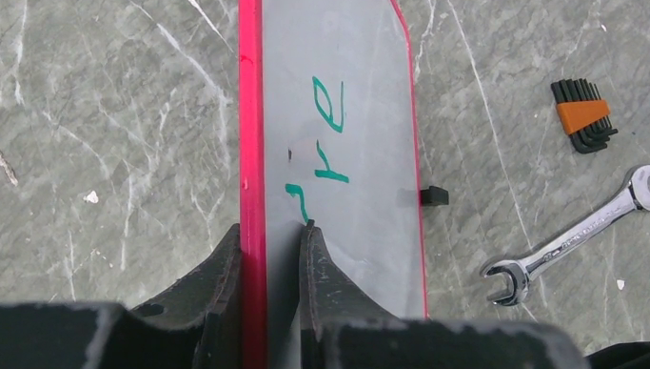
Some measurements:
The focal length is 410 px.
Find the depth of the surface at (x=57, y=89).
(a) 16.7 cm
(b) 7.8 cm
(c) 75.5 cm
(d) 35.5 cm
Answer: d
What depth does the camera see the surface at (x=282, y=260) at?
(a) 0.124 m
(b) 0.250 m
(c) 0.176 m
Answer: a
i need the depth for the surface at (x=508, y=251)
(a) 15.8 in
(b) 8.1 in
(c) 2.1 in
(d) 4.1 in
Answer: a
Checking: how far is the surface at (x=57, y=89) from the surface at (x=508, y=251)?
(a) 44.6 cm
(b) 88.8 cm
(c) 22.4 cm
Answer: a
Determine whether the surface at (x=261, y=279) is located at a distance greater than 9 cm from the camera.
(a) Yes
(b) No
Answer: a
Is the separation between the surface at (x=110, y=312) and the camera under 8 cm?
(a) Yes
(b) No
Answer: a
